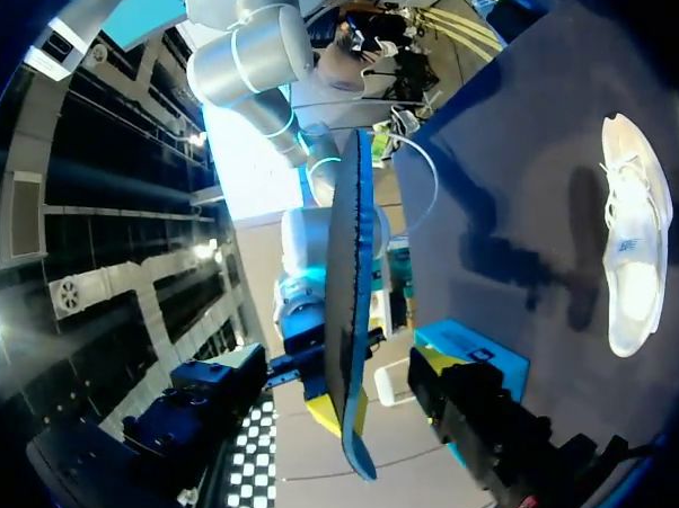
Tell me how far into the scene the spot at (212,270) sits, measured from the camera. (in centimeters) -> 581.7 centimeters
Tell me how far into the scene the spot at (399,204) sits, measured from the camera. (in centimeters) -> 240.0 centimeters
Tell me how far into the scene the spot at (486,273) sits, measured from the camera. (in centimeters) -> 51.4 centimeters
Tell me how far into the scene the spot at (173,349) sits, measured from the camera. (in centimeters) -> 374.0 centimeters
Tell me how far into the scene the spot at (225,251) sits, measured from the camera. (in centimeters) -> 633.9 centimeters
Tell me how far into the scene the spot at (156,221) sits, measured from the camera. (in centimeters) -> 393.8 centimeters
